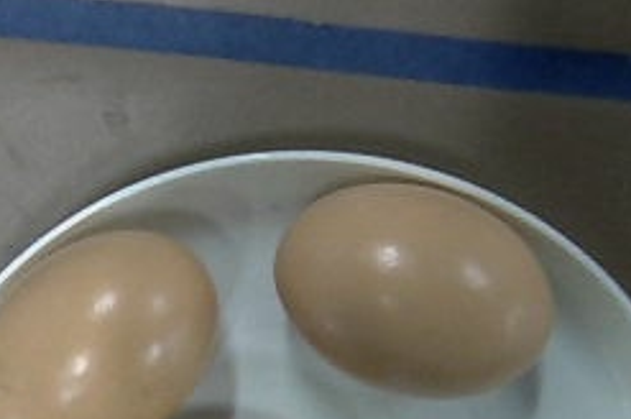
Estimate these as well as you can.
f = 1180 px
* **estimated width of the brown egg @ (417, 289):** 5.7 centimetres
